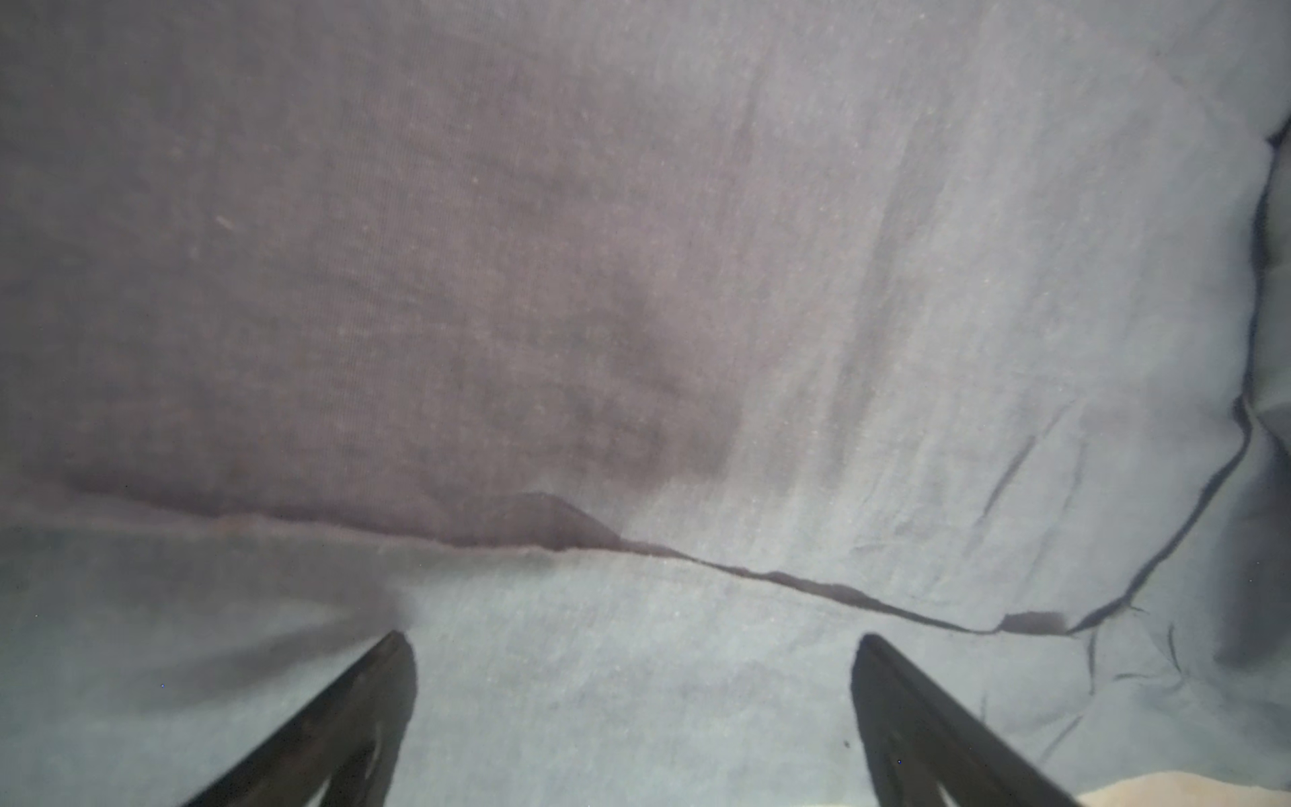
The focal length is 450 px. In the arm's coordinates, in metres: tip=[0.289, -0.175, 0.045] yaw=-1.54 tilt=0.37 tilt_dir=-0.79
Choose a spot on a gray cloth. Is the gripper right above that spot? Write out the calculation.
Gray cloth: pixel (795, 281)
Where the gripper would land: (589, 570)
Error right in the image ≈ 0.057 m
Error up in the image ≈ 0.074 m
Image right, in the arm's axes = (cos(yaw), sin(yaw)) = (cos(-1.54), sin(-1.54)) = (0.031, -1.000)
Image up, in the arm's axes = (-sin(yaw), cos(yaw)) = (1.000, 0.031)
Move = error right × image right + error up × image up = 0.057 × (0.031, -1.000) + 0.074 × (1.000, 0.031) = (0.076, -0.055) m
Goal = tip + move = (0.289, -0.175) + (0.076, -0.055) = (0.365, -0.230) m
Length of the move = √(0.076² + (-0.055)²) = 0.094 m
Lined up (within 0.02 m)? 0.094 ≥ 0.02, so no
